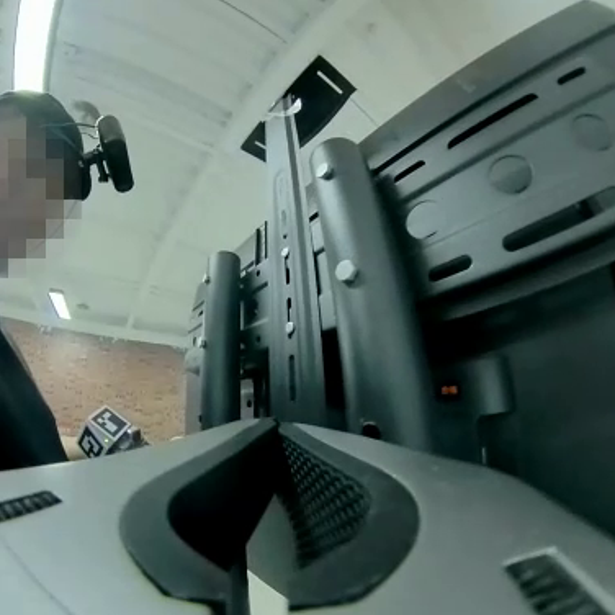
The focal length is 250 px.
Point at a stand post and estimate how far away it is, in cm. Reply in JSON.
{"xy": [357, 293], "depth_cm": 14.1}
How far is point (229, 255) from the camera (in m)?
0.342
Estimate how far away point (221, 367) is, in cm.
28.5
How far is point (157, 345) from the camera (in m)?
4.291
